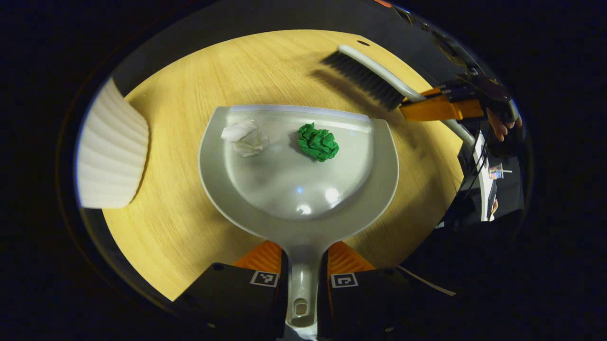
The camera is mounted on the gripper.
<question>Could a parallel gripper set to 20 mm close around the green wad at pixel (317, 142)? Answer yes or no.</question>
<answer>no</answer>
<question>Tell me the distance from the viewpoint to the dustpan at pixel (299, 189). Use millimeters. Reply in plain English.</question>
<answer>From the viewpoint of this photo, the dustpan at pixel (299, 189) is 158 mm away.</answer>
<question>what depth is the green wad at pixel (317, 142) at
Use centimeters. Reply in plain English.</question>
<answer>The estimated depth of the green wad at pixel (317, 142) from the camera is 14.9 cm.</answer>
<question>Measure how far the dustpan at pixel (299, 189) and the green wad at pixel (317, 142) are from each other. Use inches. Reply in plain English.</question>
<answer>Between the dustpan at pixel (299, 189) and the green wad at pixel (317, 142), the distance is 2.3 in.</answer>
